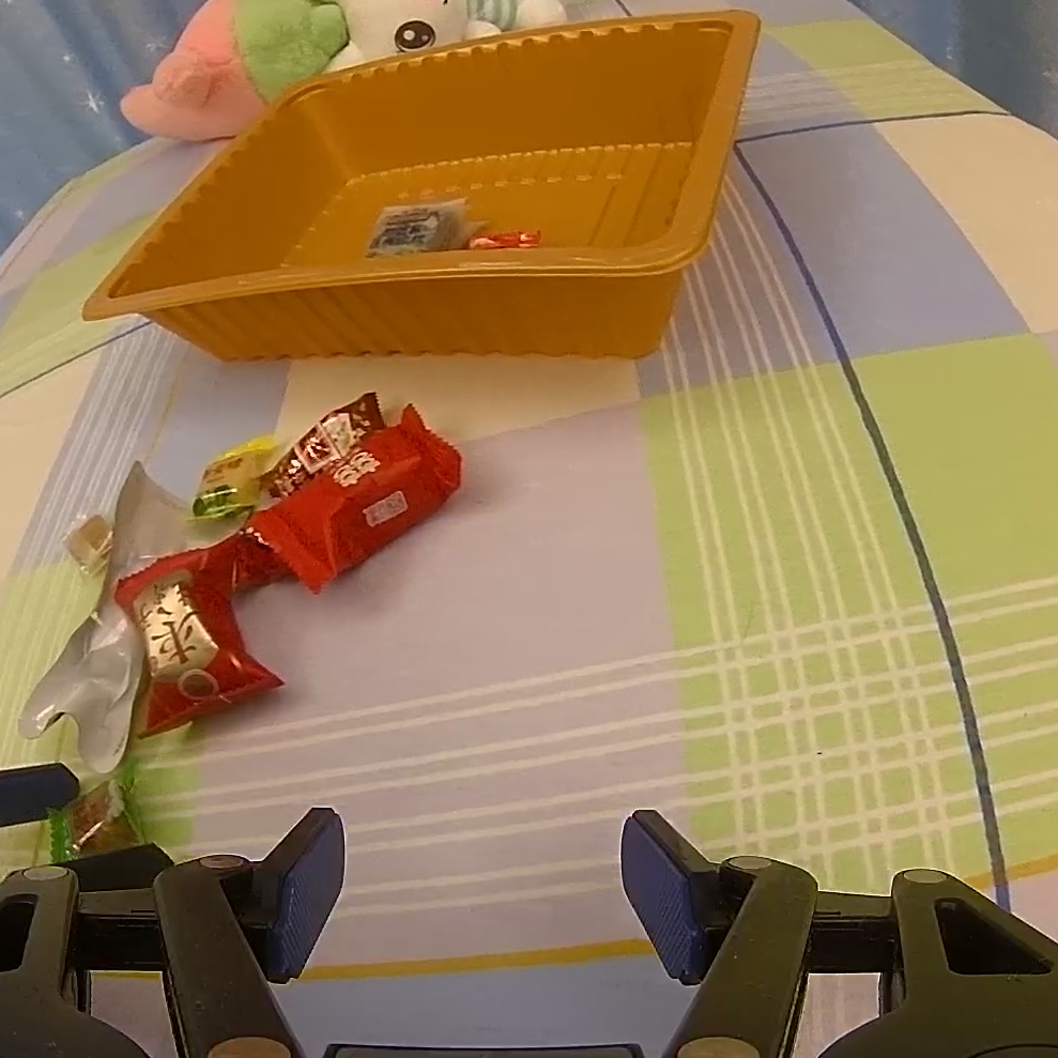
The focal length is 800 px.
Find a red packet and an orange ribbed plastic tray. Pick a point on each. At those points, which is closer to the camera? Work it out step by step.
Red packet: at (398, 476), depth ~ 24.1 cm
Orange ribbed plastic tray: at (594, 134), depth ~ 34.4 cm
Depths: 24.1 < 34.4
Closer: red packet
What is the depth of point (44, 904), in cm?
7.6
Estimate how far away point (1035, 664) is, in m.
0.170
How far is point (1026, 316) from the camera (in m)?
0.222
